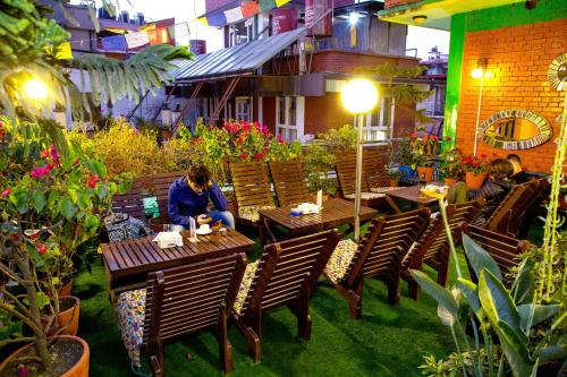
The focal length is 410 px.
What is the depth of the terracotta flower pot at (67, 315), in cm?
347.5
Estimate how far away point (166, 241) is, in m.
4.03
